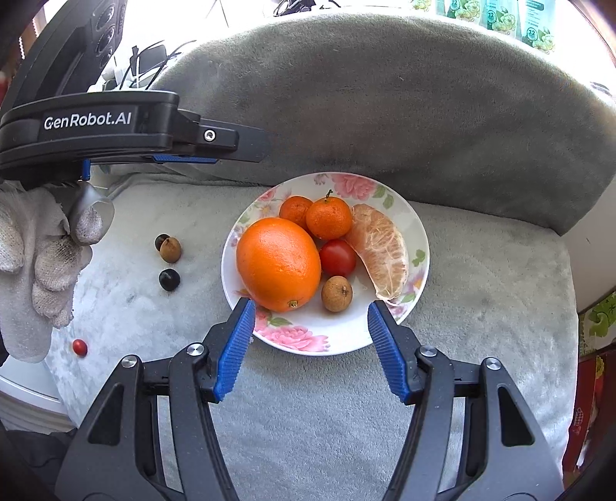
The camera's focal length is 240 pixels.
Suppose the image is mirrored so that its top and bottom trade places. Is the dark fruit located at (168,279) then on the left or right side?
left
Seen from the camera, which direction should I sweep my arm to get from the brown fruit located at (337,293) over to the dark fruit located at (168,279): left or right?
left
